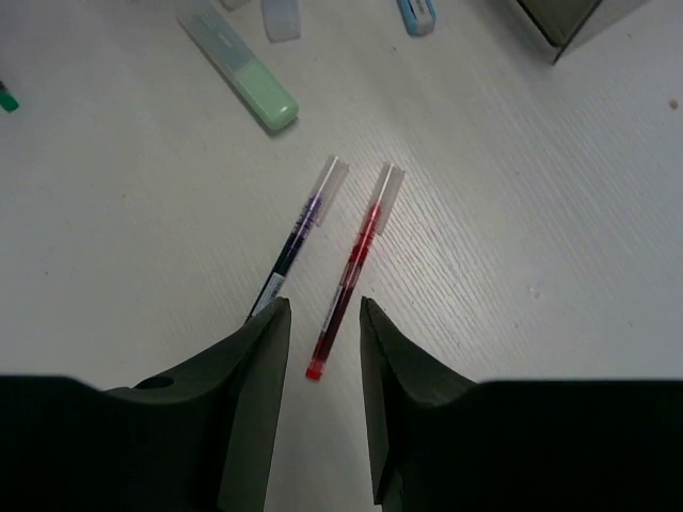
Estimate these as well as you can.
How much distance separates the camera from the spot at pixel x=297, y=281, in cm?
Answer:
Along the camera's viewing axis, the spot at pixel x=297, y=281 is 26.3 cm out.
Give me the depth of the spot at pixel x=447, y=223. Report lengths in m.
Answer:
The range from the camera to the spot at pixel x=447, y=223 is 0.265 m.
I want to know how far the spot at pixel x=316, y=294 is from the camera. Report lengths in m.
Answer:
The spot at pixel x=316, y=294 is at a depth of 0.261 m.
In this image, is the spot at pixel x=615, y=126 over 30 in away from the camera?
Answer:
No.
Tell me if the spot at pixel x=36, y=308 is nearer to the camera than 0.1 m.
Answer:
No.
